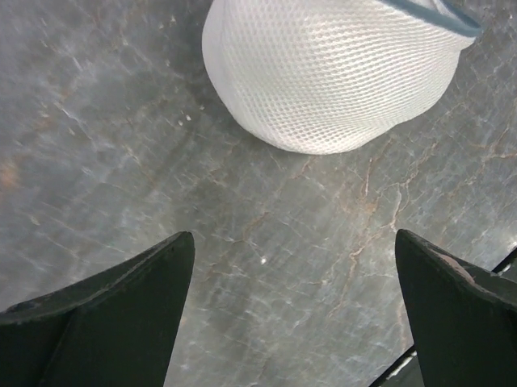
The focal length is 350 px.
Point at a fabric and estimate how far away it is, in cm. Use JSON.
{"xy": [328, 68], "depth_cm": 19.1}
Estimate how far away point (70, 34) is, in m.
0.256
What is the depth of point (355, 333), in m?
0.322
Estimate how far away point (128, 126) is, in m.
0.268
